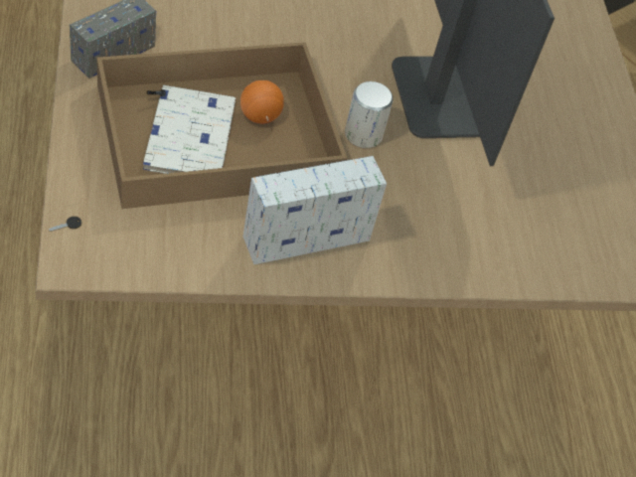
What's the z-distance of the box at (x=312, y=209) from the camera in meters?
I'd estimate 1.81 m.
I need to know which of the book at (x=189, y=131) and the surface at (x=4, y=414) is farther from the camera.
The surface at (x=4, y=414).
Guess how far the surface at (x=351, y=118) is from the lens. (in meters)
About 2.05 m.
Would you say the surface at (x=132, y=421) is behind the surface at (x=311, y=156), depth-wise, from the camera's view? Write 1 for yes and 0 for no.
1
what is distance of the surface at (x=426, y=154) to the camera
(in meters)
It's 2.10 m away.
